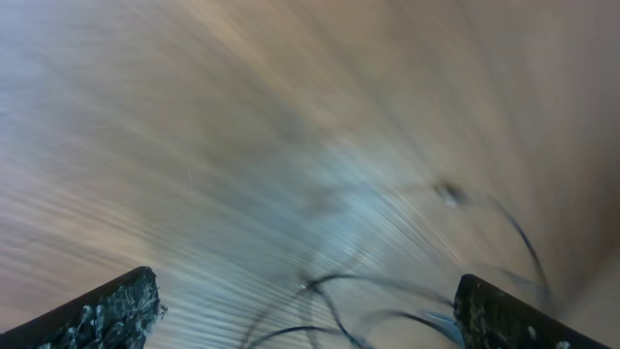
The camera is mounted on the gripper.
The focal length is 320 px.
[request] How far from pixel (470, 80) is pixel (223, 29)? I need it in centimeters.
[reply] 23.3cm.
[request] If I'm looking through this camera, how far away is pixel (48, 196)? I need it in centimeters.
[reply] 17.6cm.
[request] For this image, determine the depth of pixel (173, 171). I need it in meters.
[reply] 0.203m.
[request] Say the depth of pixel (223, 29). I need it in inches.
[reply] 7.2in.
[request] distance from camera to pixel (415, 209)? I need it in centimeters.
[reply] 34.0cm.
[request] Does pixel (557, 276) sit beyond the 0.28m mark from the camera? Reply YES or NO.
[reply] YES.
